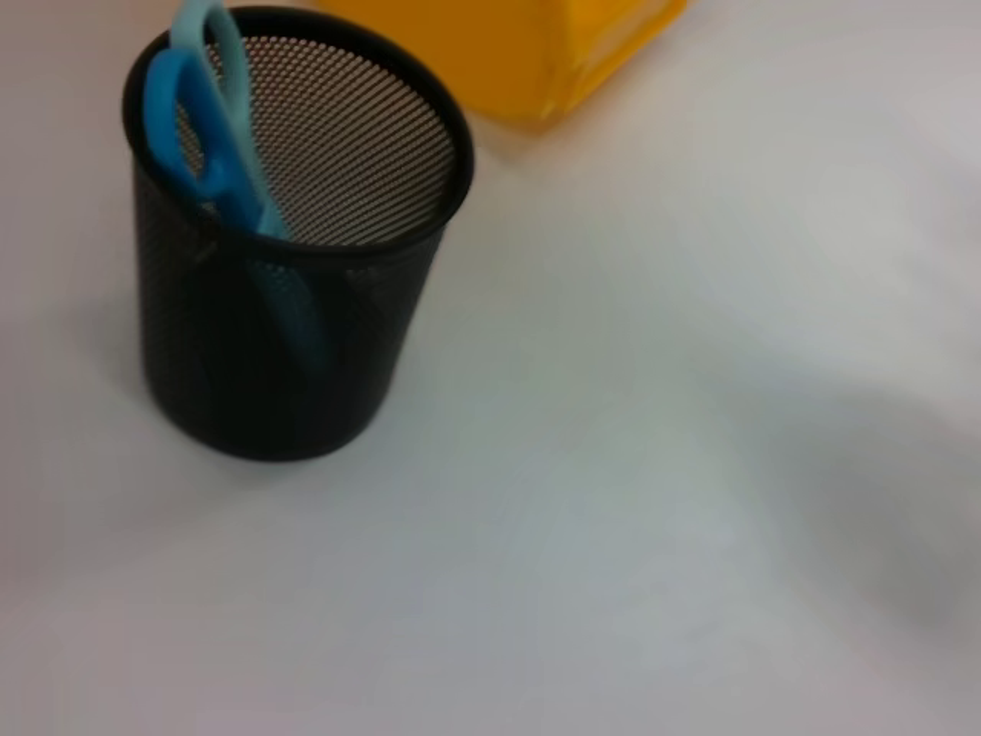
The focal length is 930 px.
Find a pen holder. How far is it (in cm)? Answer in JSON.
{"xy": [259, 353], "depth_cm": 24.6}
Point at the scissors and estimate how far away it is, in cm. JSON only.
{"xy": [206, 138], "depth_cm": 22.7}
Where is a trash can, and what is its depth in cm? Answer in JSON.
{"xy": [521, 46], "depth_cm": 35.6}
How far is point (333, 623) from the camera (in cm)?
26.5
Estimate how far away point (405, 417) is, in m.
0.31
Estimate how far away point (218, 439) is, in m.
0.28
